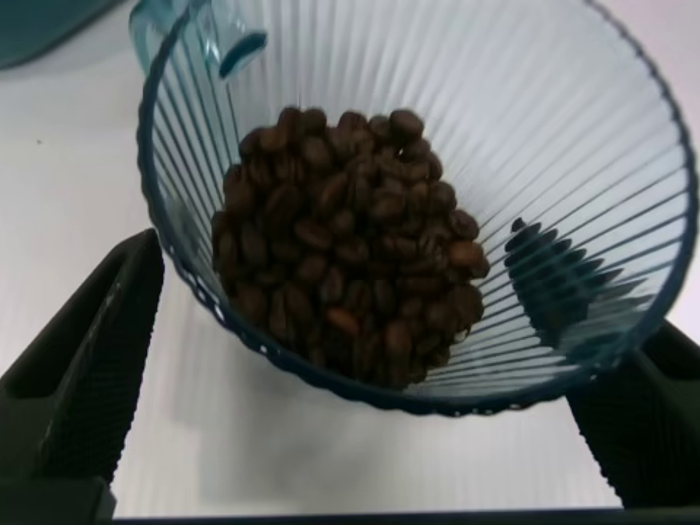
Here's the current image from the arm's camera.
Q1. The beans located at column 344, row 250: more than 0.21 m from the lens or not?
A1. no

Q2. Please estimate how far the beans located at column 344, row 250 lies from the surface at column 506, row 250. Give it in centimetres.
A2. 4.0 cm

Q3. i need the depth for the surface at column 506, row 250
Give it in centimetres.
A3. 11.9 cm

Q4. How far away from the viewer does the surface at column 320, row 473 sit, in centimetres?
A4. 14.6 cm

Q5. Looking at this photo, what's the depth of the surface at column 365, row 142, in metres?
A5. 0.116 m

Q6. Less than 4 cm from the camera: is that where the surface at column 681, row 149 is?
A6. no

